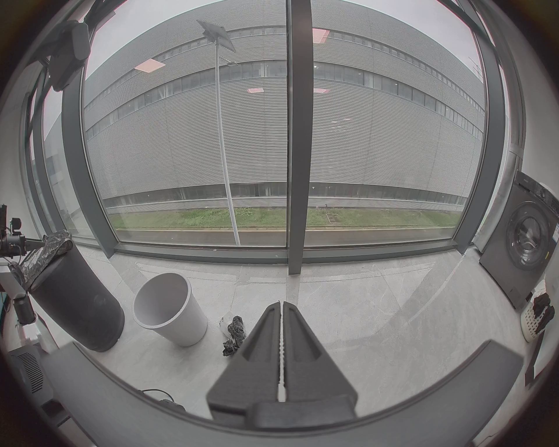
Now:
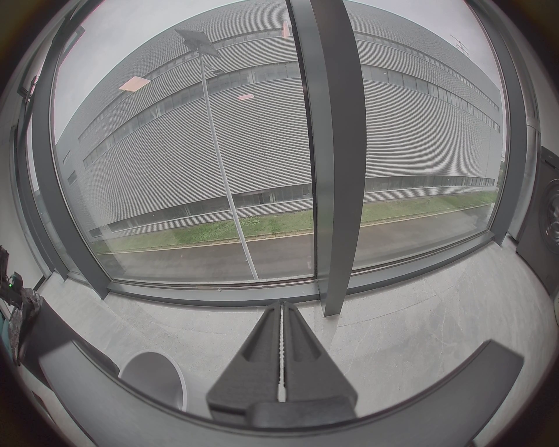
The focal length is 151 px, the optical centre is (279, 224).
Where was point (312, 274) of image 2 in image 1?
[284, 245]
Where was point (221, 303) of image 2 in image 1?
[214, 259]
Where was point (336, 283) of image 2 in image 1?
[296, 248]
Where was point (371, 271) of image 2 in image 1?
[329, 249]
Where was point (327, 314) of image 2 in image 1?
[290, 273]
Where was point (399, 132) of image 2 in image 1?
[352, 149]
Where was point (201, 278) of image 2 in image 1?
[201, 241]
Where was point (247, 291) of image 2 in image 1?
[234, 252]
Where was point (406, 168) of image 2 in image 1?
[356, 174]
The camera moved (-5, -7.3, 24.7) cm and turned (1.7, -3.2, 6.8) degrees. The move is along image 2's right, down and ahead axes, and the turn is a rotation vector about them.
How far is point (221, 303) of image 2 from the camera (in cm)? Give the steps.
Same point in image 1: (214, 259)
Lens distortion: too large to triangulate
Estimated depth ~ 58.9 cm
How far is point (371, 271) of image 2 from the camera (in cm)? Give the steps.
Same point in image 1: (329, 249)
Lens distortion: too large to triangulate
Estimated depth ~ 59.5 cm
